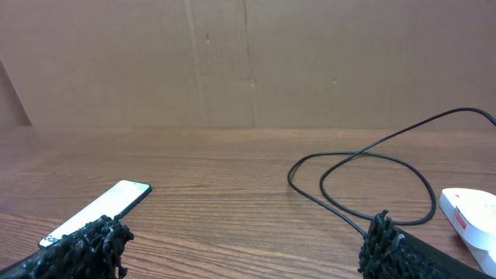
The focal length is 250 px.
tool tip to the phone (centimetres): 39.0
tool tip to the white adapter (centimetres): 33.1
